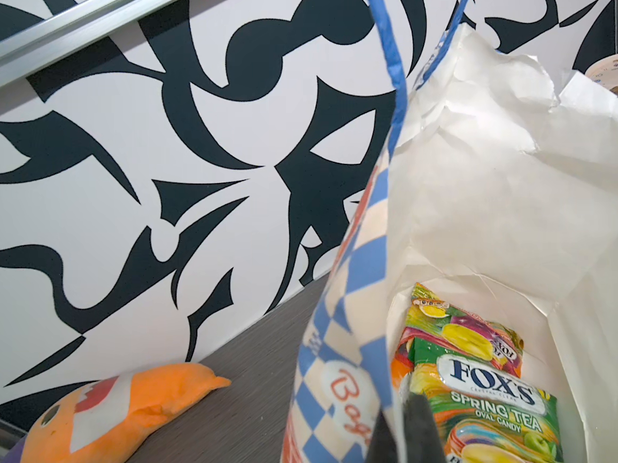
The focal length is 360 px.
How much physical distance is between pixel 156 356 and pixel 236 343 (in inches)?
4.95

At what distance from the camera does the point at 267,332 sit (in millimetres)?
572

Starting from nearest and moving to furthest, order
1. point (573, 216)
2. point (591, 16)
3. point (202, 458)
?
1. point (573, 216)
2. point (202, 458)
3. point (591, 16)

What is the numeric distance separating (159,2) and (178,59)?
0.06 metres

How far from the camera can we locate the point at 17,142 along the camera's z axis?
48.0cm

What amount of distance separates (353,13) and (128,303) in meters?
0.49

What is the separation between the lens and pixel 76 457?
0.48 meters

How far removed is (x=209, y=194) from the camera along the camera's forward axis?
551 millimetres

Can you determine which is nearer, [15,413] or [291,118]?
[291,118]

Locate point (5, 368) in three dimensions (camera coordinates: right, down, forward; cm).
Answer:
(-37.0, 16.2, 58.5)

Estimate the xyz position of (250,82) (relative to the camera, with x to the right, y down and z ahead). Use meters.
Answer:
(-0.070, -0.185, 0.501)

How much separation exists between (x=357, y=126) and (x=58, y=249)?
0.41 metres

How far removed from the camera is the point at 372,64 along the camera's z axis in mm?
519

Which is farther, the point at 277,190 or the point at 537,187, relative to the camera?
the point at 277,190

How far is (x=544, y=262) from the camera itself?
0.23 metres

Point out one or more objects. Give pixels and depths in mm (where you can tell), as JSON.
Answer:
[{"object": "blue cord handle", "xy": [384, 47]}, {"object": "paper bag", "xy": [541, 212], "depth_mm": 218}]

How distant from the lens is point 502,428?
0.18 metres

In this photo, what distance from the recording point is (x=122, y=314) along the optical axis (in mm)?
591
